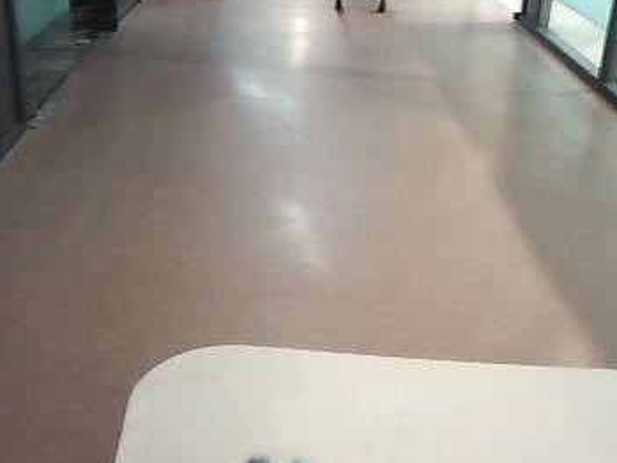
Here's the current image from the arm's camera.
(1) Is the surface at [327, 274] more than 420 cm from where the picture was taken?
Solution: No
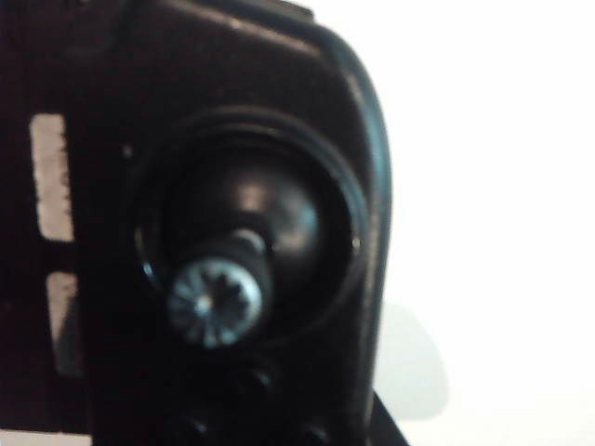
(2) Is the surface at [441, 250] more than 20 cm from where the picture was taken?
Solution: No
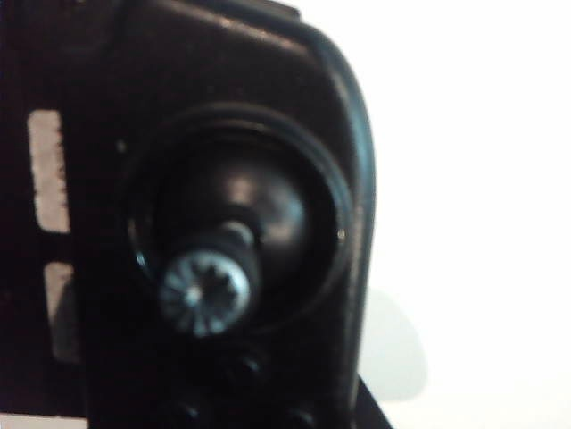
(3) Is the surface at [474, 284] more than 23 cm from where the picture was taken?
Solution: No
